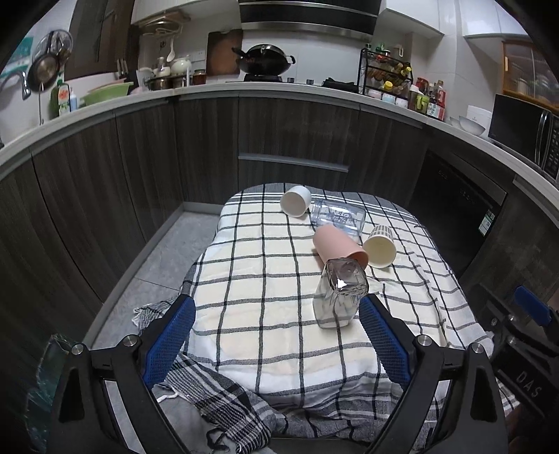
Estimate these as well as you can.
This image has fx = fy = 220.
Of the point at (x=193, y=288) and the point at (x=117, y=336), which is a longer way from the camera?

point at (x=117, y=336)

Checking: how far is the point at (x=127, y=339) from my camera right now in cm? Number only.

6.5

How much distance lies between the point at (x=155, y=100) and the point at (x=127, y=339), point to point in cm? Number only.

114.0

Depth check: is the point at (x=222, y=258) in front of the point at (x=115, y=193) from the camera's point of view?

Yes

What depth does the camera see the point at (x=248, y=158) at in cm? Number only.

110.4

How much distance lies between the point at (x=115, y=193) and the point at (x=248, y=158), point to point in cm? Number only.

70.4

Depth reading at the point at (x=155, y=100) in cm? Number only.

76.9

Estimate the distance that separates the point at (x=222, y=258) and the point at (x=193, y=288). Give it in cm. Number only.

8.9

